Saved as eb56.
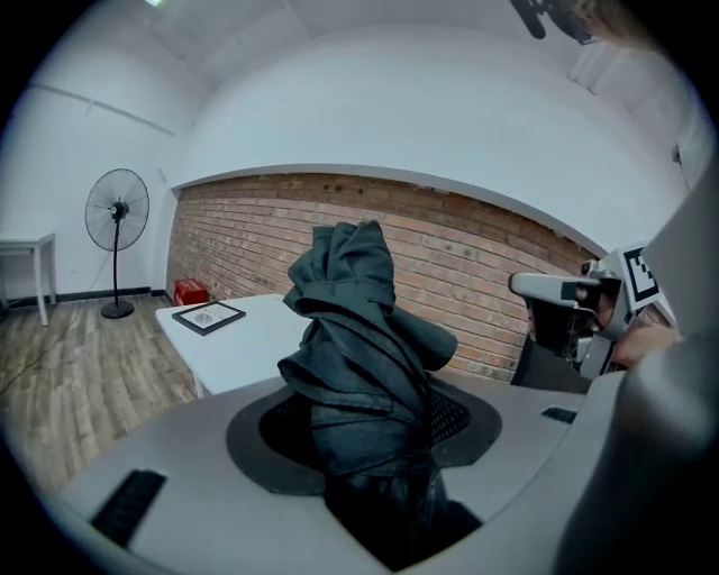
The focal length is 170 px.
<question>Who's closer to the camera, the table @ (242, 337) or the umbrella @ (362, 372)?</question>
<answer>Going with the umbrella.</answer>
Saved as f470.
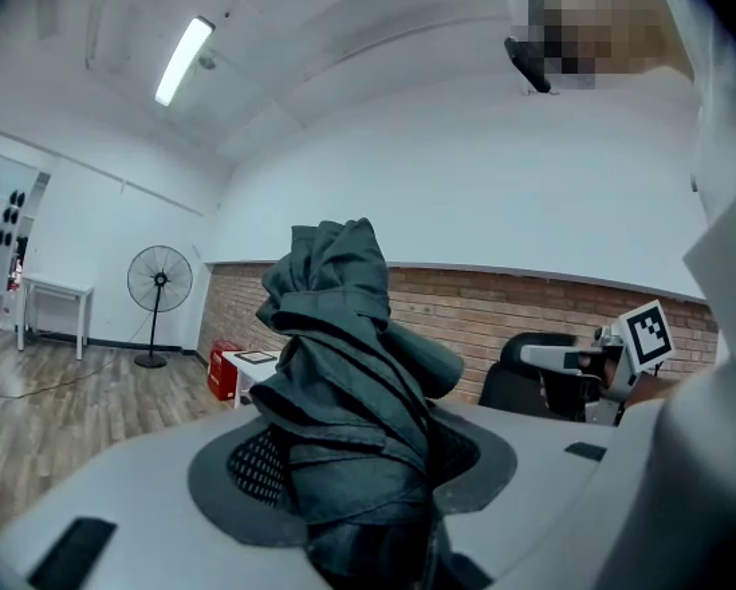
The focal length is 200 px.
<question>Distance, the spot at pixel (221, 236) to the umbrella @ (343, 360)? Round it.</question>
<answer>Close to 293 centimetres.</answer>
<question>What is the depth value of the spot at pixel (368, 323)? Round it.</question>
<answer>9 centimetres from the camera.</answer>
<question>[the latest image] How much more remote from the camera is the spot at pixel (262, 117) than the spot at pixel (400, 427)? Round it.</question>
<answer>It's 164 centimetres farther away.</answer>
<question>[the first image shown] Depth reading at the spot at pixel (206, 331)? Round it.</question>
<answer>Maybe 35 centimetres.</answer>
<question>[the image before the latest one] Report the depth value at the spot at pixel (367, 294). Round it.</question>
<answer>The spot at pixel (367, 294) sits about 10 centimetres away.</answer>
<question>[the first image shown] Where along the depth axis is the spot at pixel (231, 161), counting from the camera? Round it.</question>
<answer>81 centimetres, roughly.</answer>
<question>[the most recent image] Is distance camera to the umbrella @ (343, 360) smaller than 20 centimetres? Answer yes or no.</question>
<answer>Yes</answer>
